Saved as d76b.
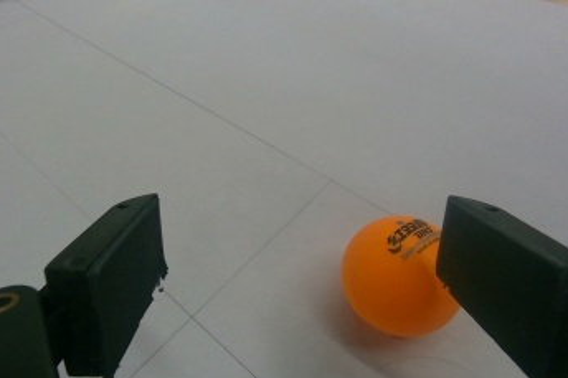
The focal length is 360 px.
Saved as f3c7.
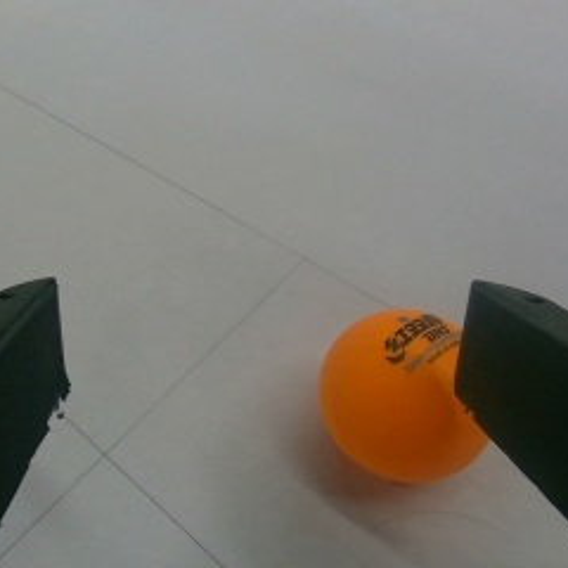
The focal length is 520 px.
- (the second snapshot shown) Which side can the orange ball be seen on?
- Right.
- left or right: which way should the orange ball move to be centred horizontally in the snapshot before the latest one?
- Left.
